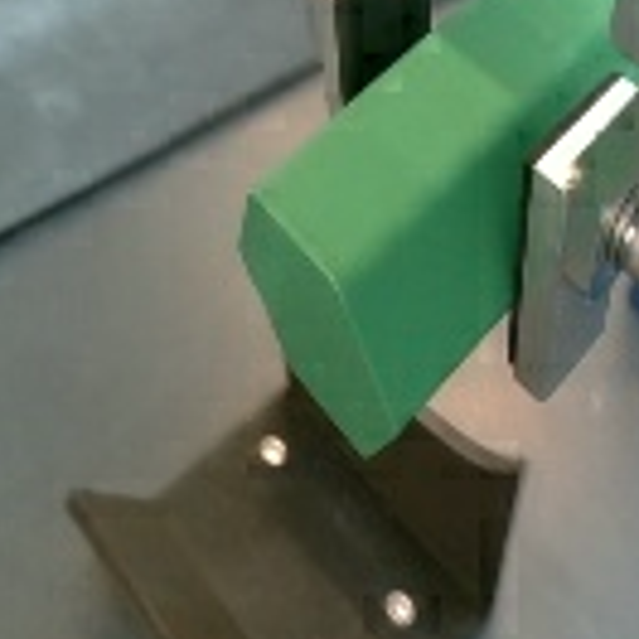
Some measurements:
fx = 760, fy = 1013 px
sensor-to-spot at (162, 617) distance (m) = 0.253
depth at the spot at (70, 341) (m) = 0.371
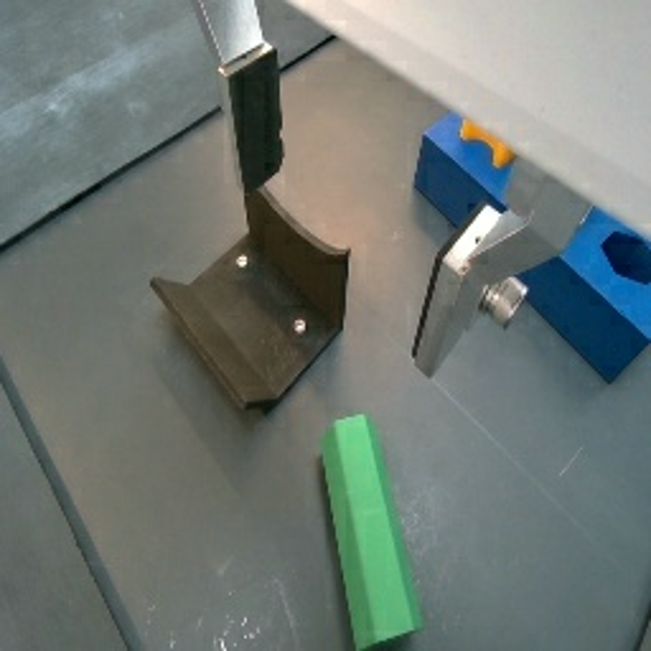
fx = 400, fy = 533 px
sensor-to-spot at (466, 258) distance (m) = 0.109
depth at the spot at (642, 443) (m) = 0.301
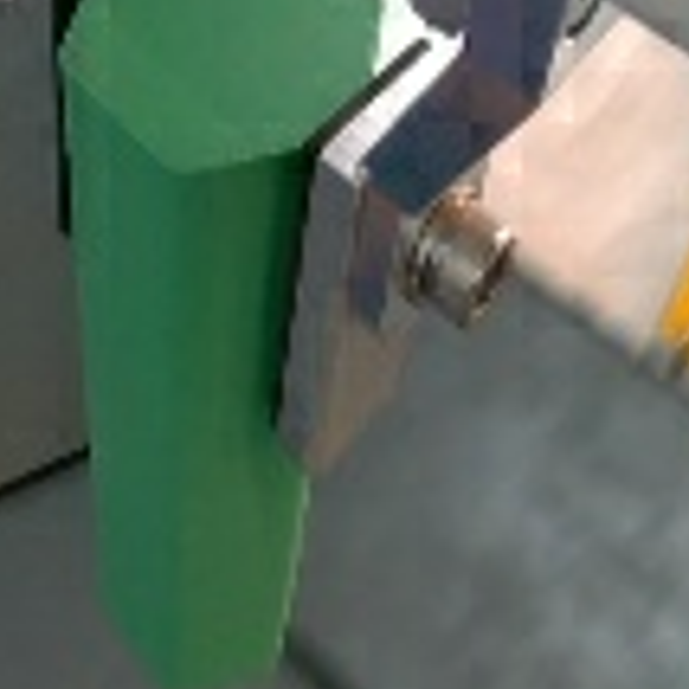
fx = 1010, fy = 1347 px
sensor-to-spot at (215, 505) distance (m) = 0.149
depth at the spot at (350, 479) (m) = 0.565
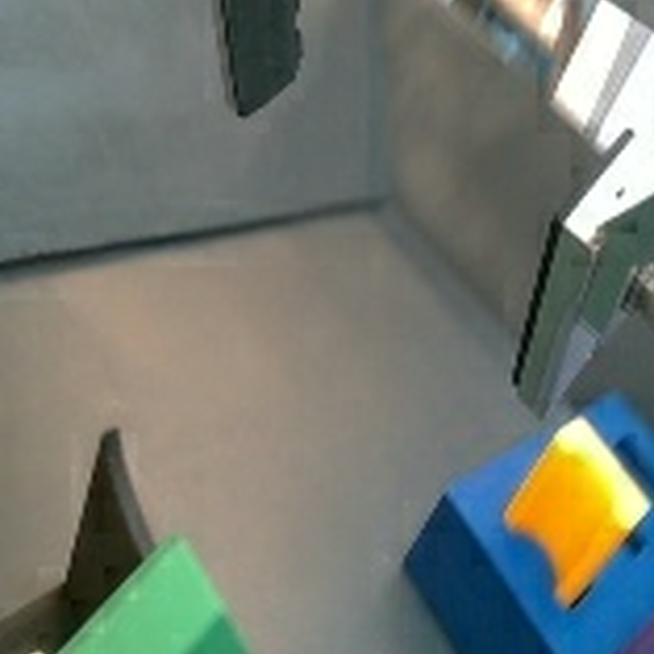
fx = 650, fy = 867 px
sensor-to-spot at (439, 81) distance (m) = 0.610
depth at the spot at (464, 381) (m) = 0.510
